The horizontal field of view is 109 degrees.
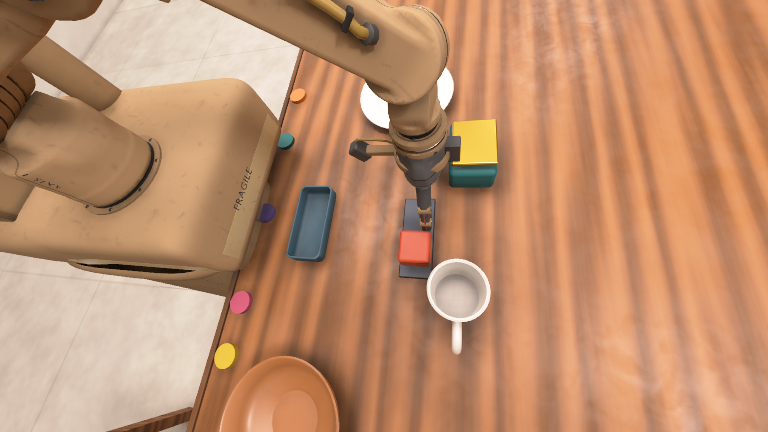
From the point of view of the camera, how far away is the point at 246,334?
442 mm

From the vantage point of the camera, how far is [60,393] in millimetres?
1337

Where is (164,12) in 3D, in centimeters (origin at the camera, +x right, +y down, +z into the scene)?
(-202.9, -188.1, 256.2)

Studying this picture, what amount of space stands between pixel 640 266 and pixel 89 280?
2344 mm

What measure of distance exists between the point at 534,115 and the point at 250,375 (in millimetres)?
591

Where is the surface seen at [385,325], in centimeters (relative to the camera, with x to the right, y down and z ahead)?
(0.2, 15.8, 40.1)

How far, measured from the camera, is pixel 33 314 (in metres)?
1.56

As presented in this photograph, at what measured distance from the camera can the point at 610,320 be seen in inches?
13.60

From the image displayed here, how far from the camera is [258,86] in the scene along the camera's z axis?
187.0 cm

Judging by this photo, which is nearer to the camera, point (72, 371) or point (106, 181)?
point (106, 181)

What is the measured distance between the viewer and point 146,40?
244.1 centimetres

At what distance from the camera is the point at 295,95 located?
2.009ft

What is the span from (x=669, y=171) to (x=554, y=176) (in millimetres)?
147

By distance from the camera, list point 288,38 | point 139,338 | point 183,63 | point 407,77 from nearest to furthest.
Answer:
point 288,38 < point 407,77 < point 139,338 < point 183,63

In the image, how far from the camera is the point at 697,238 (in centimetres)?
35.8

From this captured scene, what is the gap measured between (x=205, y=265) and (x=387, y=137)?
36.1 centimetres

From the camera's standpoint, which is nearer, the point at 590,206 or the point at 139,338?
the point at 590,206

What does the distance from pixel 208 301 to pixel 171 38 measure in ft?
7.79

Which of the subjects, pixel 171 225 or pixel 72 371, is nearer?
pixel 171 225

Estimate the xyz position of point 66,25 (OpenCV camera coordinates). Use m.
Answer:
(-2.804, -1.683, 2.449)

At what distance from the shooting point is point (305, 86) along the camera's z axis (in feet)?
2.06

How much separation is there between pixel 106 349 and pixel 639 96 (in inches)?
85.97

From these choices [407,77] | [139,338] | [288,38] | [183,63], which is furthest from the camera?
[183,63]
